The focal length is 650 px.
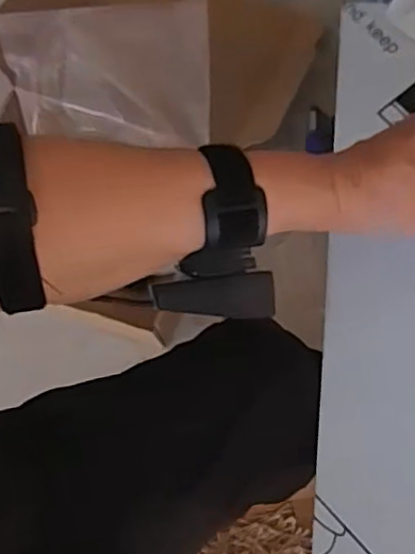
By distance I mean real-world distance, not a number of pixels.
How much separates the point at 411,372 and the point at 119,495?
215 mm

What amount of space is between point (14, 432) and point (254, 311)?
17.4 centimetres

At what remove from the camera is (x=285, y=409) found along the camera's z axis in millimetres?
440

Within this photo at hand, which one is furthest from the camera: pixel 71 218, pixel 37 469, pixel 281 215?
pixel 37 469

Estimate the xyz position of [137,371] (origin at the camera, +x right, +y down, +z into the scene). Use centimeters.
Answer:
(-4.5, 6.5, 44.3)

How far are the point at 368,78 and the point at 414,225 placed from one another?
19.1 centimetres

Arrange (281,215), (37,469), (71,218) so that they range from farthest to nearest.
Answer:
(37,469) → (281,215) → (71,218)

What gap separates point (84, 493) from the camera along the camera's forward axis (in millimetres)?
425

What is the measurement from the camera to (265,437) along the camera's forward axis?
1.429 feet

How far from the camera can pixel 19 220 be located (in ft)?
1.044

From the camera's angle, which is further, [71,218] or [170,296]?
[170,296]

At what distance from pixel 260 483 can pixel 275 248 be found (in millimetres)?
571

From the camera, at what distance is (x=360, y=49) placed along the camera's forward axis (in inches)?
21.27

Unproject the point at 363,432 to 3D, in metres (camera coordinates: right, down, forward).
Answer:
(0.105, 0.105, 0.424)

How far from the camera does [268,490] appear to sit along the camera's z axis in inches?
16.67

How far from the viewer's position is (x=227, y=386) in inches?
17.62

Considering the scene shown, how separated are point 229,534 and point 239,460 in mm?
413

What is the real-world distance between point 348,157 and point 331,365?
0.138 m

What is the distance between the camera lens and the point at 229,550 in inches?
30.50

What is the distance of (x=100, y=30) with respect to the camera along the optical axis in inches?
38.83

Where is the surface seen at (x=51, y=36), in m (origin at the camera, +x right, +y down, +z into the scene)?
(-0.194, -0.300, 1.017)
